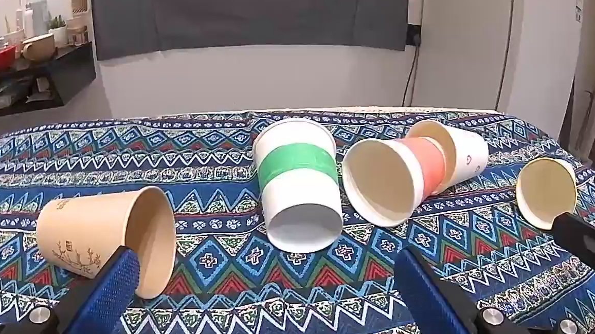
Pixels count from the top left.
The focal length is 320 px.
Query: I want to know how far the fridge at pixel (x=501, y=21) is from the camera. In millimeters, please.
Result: 682 millimeters
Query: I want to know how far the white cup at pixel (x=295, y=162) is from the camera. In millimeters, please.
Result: 225 millimeters
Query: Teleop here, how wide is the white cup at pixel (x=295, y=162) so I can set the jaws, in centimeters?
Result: 5.5 centimeters
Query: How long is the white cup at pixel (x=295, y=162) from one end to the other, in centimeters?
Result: 10.8 centimeters
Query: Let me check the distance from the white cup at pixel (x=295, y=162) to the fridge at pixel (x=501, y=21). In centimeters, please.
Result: 92.2 centimeters
